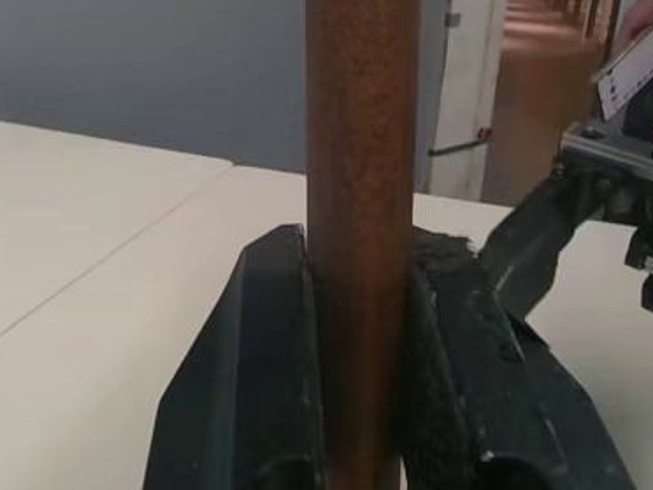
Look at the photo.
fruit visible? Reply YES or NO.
NO
